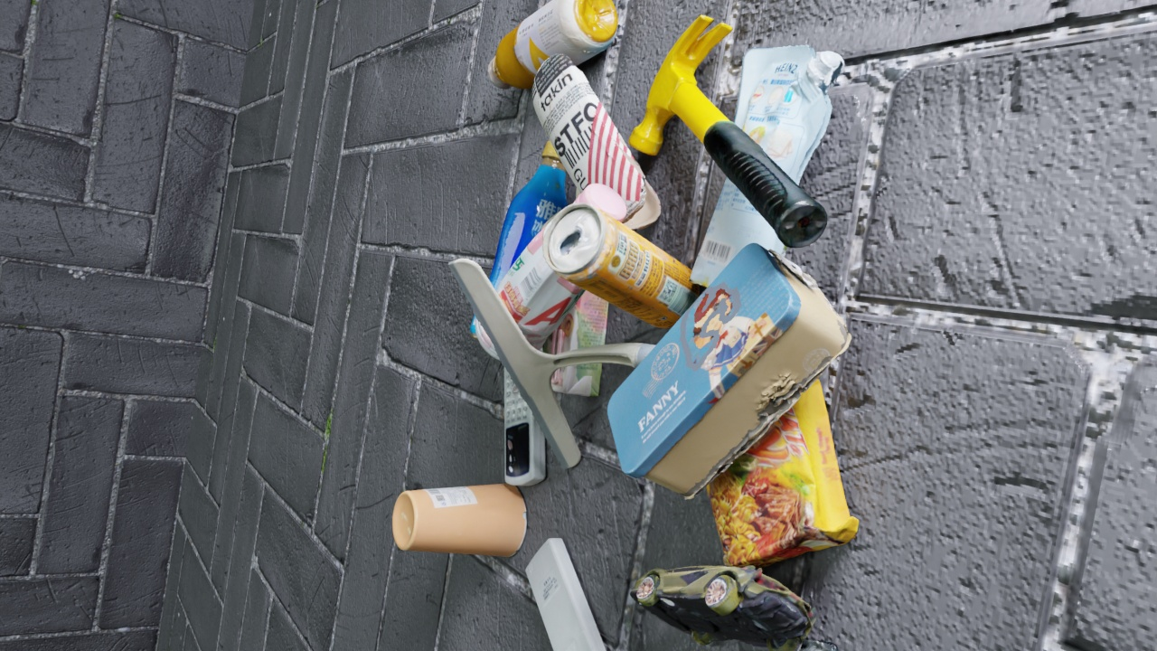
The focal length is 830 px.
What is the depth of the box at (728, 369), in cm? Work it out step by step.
Edge pixels: (814, 280), (628, 476)
Physical size ≈ 18.4 cm
Apparent size = sqrt((814 - 628)^2 + (476 - 280)^2) = 270 px
Distance from the camera = focal length * physical size / apparent size = 830 * 18.4 / 270 = 56.6 cm
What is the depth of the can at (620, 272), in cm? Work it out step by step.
Edge pixels: (546, 225), (691, 304)
Physical size ≈ 13.0 cm
Apparent size = sqrt((691 - 546)^2 + (304 - 225)^2) = 165 px
Distance from the camera = focal length * physical size / apparent size = 830 * 13.0 / 165 = 65.4 cm
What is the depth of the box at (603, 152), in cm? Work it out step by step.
Edge pixels: (544, 60), (643, 228)
Physical size ≈ 17.1 cm
Apparent size = sqrt((643 - 544)^2 + (228 - 60)^2) = 195 px
Distance from the camera = focal length * physical size / apparent size = 830 * 17.1 / 195 = 72.8 cm
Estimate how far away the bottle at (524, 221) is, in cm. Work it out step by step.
Edge pixels: (560, 163), (490, 280)
Physical size ≈ 14.2 cm
Apparent size = sqrt((560 - 490)^2 + (280 - 163)^2) = 136 px
Distance from the camera = focal length * physical size / apparent size = 830 * 14.2 / 136 = 86.7 cm
